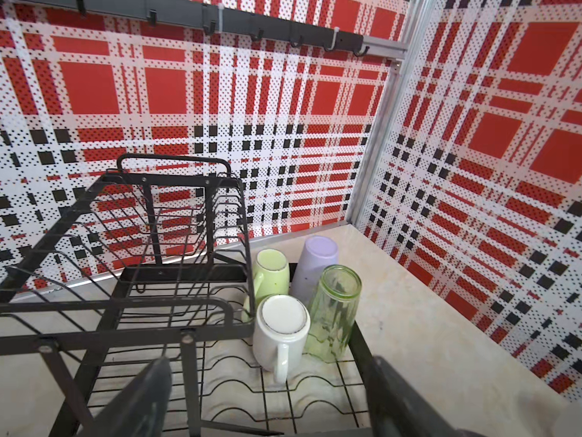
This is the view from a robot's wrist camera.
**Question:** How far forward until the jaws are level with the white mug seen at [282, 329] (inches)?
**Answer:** Around 8.2 inches

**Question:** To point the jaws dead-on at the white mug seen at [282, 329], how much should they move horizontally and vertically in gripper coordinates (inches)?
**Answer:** Right: 0.9 inches, down: 8.1 inches

